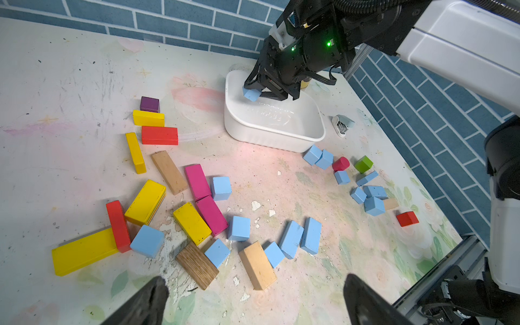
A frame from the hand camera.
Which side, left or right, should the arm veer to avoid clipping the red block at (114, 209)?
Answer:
right
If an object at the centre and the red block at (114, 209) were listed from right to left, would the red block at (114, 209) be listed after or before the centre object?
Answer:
after
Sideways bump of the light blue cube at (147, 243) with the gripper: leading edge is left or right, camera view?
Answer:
left
